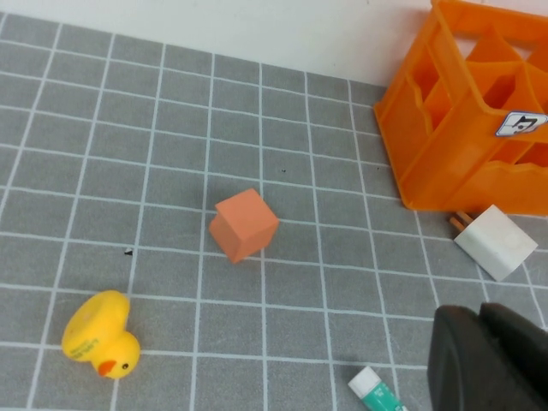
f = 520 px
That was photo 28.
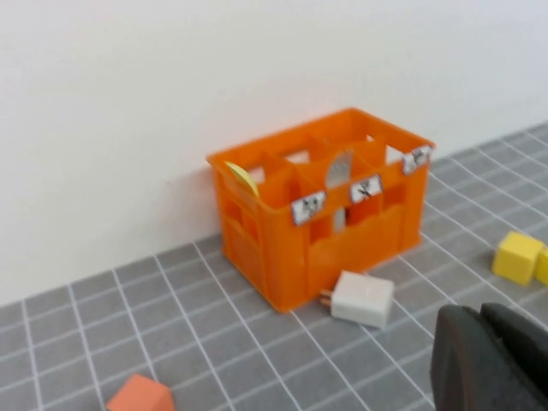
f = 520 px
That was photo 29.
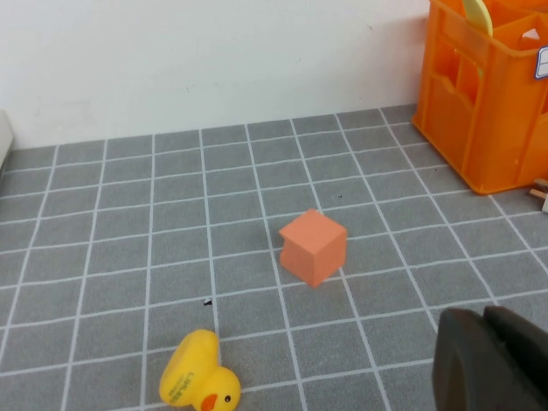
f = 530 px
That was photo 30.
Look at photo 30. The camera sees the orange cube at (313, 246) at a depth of 374 mm.
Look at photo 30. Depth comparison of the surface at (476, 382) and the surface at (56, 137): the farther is the surface at (56, 137).
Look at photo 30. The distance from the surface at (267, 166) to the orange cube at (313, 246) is 162 mm.
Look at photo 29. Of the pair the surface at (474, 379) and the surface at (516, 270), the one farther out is the surface at (516, 270).
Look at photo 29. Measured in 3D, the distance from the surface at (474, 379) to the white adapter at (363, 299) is 427 mm.
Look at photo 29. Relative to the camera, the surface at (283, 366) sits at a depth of 476 mm.
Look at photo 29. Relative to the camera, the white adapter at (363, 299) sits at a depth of 500 mm.
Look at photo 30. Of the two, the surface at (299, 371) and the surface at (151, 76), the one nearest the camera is the surface at (299, 371).
